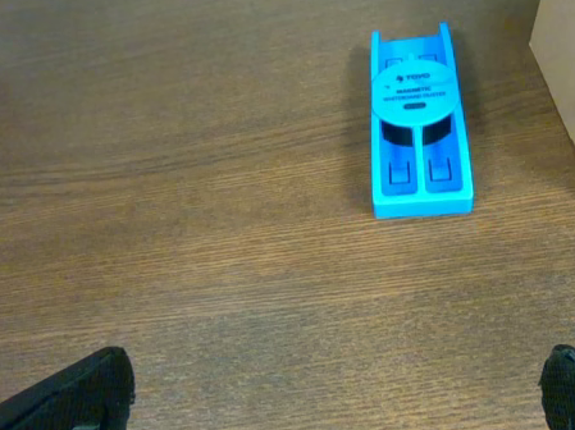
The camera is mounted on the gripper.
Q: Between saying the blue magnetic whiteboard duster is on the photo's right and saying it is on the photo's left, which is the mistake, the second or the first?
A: The second.
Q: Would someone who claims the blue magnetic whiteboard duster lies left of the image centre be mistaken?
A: Yes.
